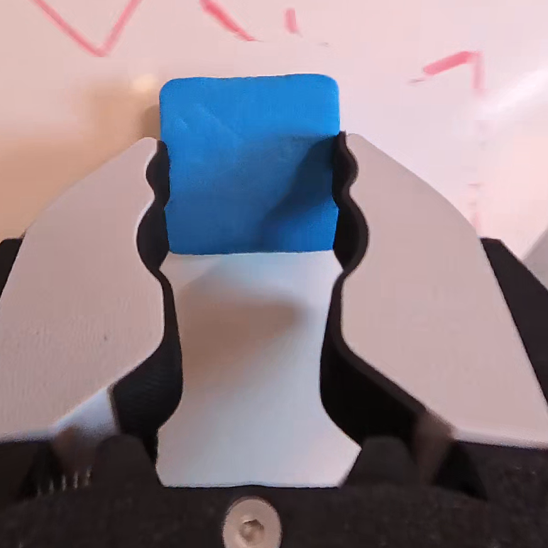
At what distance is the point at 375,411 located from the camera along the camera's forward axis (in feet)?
0.244

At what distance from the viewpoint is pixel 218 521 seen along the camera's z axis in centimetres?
5.6

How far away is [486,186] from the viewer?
0.519 ft

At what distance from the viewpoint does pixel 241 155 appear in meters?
0.133

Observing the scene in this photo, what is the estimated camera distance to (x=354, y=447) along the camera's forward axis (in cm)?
17.4

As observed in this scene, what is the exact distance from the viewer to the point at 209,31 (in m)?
0.149

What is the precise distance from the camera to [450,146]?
0.511 ft
